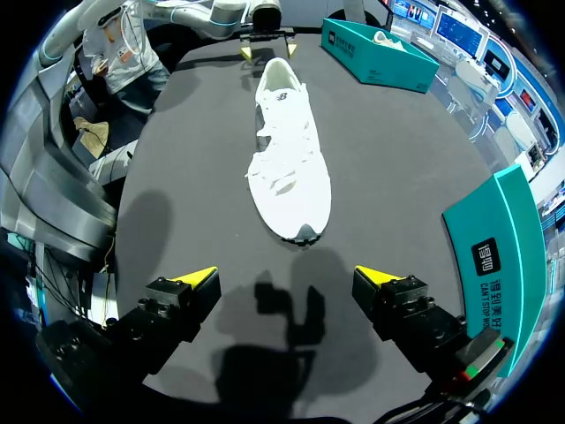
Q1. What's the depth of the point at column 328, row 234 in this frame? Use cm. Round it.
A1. 25 cm

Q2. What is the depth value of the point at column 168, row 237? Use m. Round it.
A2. 0.25 m

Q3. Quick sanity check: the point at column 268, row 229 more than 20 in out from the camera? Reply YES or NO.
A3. NO

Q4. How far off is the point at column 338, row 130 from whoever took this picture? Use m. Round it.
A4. 0.34 m

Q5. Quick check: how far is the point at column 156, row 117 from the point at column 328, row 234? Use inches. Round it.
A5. 20 in

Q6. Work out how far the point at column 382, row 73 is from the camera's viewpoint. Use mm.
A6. 393 mm

